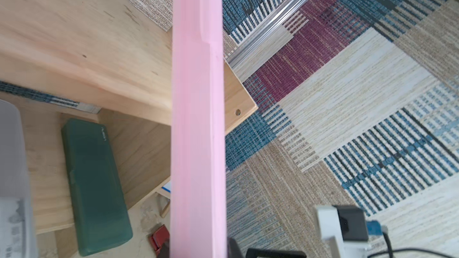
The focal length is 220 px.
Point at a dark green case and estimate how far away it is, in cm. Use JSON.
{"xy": [98, 202], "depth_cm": 30.5}
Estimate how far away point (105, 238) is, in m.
0.28
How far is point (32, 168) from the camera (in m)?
0.28
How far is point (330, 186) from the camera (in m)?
0.58
